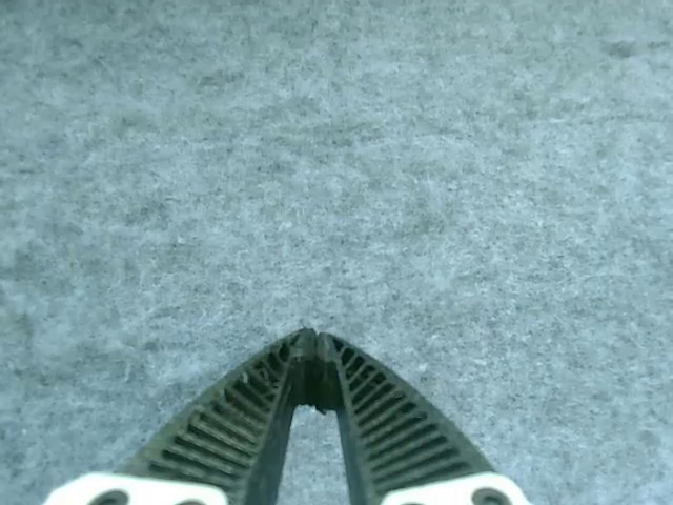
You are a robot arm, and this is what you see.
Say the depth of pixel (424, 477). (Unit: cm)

8.1 centimetres.

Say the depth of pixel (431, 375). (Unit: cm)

15.6 centimetres.

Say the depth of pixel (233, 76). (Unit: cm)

19.4 centimetres.

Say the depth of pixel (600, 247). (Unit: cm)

17.5 centimetres.

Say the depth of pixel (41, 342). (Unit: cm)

15.3 centimetres.

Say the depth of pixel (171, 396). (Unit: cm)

14.9 centimetres.

